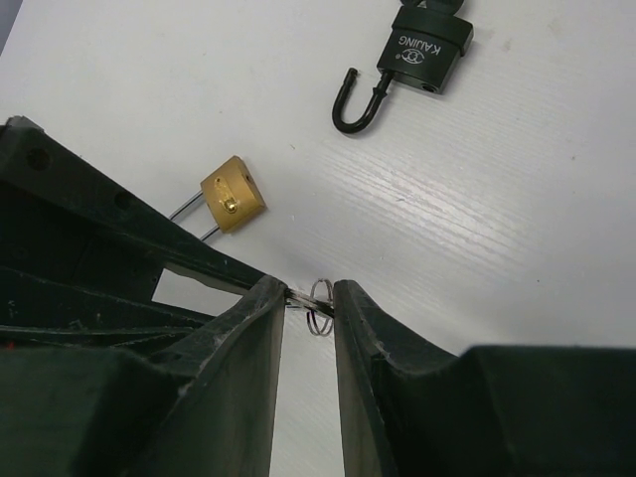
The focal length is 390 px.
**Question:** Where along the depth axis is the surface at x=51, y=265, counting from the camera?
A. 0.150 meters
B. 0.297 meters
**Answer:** A

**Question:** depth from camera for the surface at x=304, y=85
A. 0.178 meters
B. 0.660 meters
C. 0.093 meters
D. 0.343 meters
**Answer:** D

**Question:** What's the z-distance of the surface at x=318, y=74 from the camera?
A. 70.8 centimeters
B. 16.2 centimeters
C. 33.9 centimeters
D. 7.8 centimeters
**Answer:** C

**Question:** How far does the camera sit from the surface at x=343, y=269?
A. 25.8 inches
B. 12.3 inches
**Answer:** B

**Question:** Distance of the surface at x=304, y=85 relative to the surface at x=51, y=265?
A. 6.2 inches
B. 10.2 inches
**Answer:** B

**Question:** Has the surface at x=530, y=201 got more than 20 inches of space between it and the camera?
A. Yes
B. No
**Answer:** B

